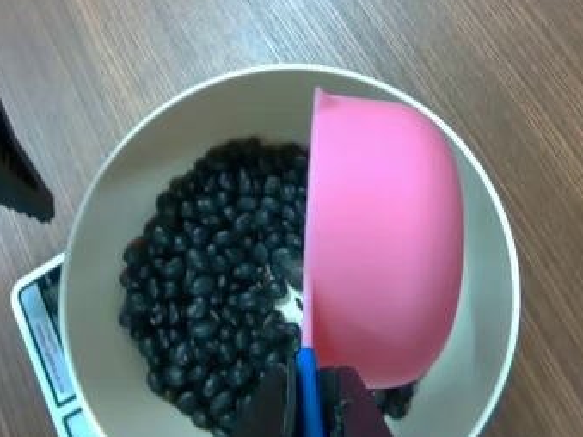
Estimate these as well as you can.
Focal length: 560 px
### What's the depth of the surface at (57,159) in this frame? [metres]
0.343 metres

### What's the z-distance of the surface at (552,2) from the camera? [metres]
0.306 metres

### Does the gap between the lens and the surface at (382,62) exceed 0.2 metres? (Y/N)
Y

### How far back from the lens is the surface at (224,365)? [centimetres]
24.3 centimetres

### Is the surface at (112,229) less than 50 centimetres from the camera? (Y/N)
Y

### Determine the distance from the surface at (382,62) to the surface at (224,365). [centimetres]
18.8 centimetres

